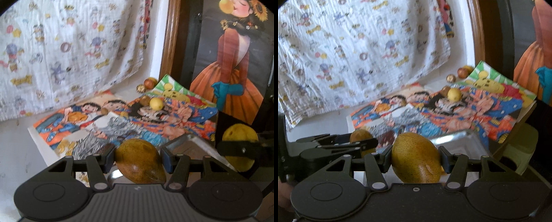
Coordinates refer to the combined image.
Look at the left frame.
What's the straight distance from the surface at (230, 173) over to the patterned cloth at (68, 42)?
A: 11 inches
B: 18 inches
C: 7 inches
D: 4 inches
B
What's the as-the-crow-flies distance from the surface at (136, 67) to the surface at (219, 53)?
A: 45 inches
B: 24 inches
B
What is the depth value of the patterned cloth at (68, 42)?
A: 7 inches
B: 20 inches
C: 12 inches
C
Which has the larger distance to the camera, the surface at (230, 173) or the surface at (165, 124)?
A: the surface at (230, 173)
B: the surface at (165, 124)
B
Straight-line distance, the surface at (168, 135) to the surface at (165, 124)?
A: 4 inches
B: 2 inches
B
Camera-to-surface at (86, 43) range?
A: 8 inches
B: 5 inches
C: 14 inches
C
